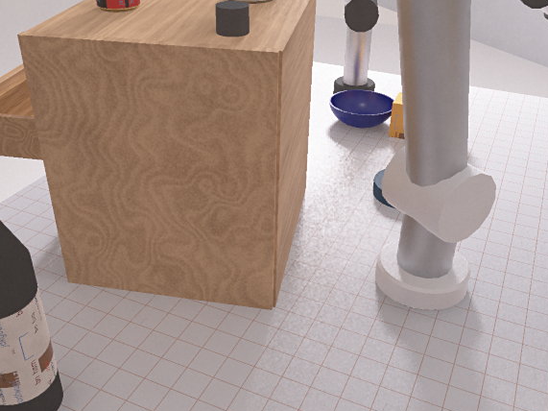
Looking through the camera, the bottle at (x=0, y=308) is about 53.3 centimeters away.
As the crow flies, the bottle at (x=0, y=308) to the cylinder at (x=232, y=18) is 36.7 centimeters.
From the viewpoint of this photo, the cylinder at (x=232, y=18) is 63.5 centimeters away.
